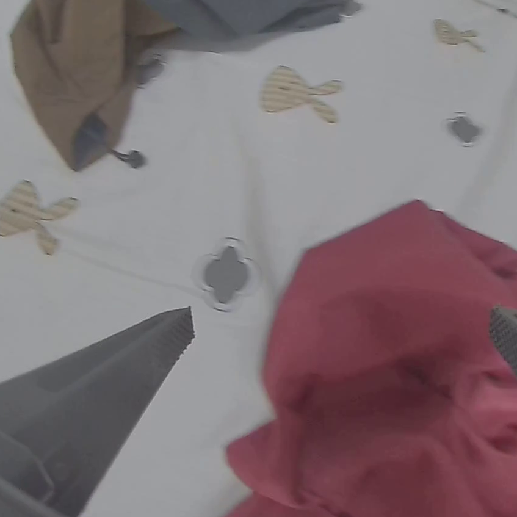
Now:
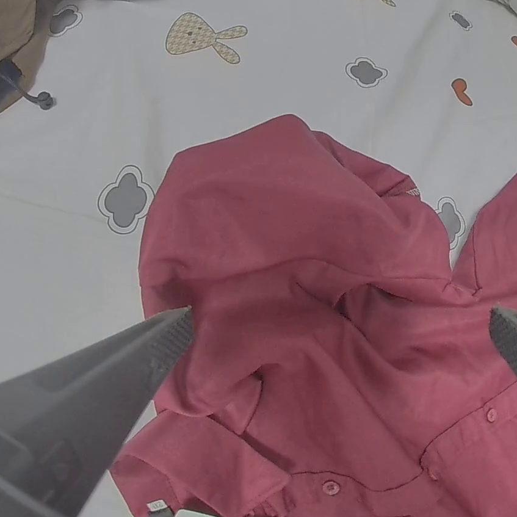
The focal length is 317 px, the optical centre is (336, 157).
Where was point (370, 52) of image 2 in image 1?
[467, 106]
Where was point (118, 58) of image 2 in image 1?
[211, 115]
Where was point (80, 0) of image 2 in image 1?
[166, 50]
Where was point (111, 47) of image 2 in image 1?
[203, 102]
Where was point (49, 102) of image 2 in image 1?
[139, 160]
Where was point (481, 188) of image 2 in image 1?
out of view
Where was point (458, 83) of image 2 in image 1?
out of view
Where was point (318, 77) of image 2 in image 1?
[418, 137]
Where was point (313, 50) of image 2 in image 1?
[410, 106]
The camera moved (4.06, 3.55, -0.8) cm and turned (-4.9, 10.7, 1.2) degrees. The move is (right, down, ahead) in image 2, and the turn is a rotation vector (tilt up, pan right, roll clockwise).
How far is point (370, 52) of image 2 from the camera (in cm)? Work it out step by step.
Match in image 1: (467, 106)
Lens distortion: too large to triangulate
Depth by eye ~ 37.0 cm
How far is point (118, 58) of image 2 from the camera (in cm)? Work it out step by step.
Match in image 1: (211, 115)
Lens distortion: too large to triangulate
Depth by eye ~ 25.5 cm
